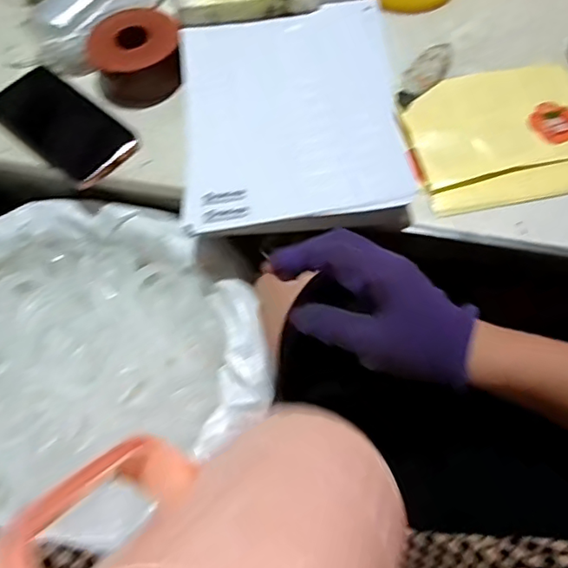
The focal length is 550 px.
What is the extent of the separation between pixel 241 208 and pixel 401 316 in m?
0.192

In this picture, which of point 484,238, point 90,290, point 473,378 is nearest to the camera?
point 473,378

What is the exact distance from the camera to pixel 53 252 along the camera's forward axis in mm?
619

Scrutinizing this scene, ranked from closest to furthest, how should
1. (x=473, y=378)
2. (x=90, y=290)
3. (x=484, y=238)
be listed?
(x=473, y=378)
(x=484, y=238)
(x=90, y=290)

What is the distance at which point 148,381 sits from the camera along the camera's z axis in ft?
1.881

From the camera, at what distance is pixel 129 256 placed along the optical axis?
1.972 feet

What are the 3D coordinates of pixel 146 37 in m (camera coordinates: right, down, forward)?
(-0.144, -0.267, 0.578)

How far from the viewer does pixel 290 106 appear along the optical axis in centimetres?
52.1

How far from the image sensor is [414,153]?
1.714ft

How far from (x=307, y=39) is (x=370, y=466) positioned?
41.1cm

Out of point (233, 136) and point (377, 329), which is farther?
point (233, 136)

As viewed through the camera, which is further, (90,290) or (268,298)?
(90,290)

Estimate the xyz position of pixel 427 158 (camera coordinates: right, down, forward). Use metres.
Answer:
(0.145, -0.128, 0.522)

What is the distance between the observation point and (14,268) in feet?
2.025

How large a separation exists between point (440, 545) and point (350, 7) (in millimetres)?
516

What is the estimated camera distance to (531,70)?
0.552 metres

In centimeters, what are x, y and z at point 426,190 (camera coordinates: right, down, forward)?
(14.0, -9.2, 50.9)

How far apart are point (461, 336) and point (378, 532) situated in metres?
0.132

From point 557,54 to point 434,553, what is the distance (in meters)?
0.511

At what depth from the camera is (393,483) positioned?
0.360m

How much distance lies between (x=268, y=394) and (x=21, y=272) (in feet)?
0.987

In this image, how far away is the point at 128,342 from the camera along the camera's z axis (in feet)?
1.874

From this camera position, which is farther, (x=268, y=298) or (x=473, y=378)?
(x=268, y=298)
